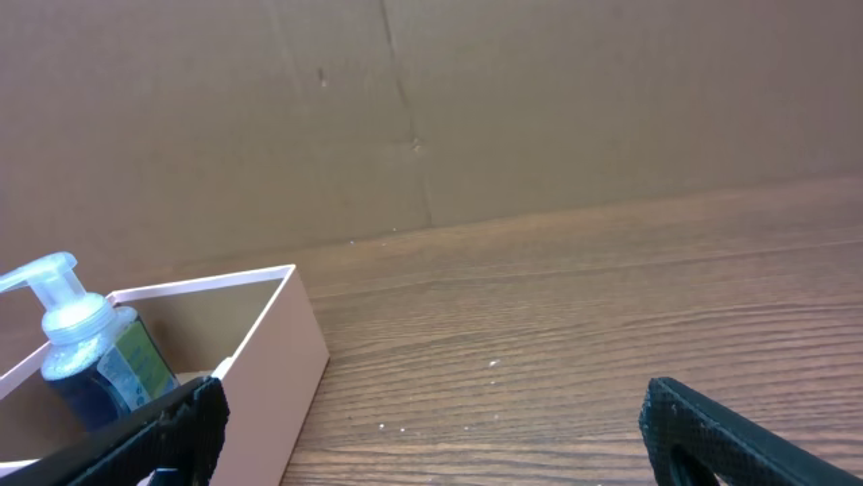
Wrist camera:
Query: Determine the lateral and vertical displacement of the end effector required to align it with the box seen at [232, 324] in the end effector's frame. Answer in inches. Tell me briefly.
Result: Move the gripper 7.2 inches left and 6.6 inches down.
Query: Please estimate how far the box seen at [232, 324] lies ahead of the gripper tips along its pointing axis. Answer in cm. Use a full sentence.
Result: In the pointing direction, the distance still to close between the jaws and the box seen at [232, 324] is 26.5 centimetres.
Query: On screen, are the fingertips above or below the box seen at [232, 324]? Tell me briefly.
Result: In the picture, the fingertips are below the box seen at [232, 324].
